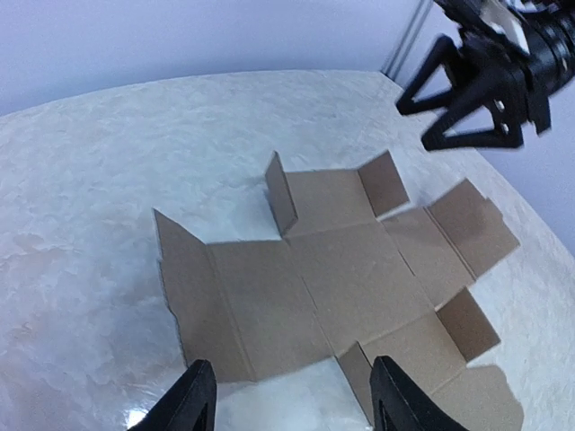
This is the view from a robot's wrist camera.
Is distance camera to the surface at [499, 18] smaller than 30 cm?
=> yes
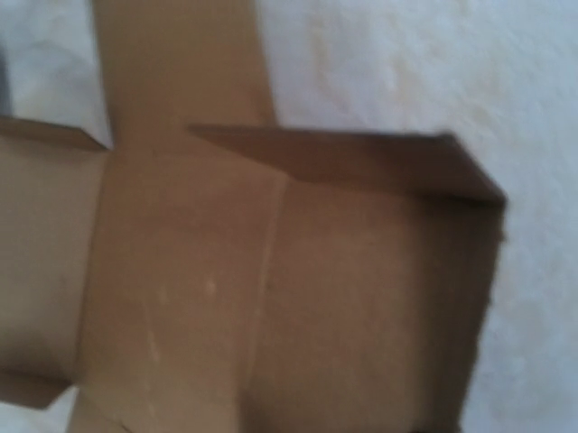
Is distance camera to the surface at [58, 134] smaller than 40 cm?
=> yes
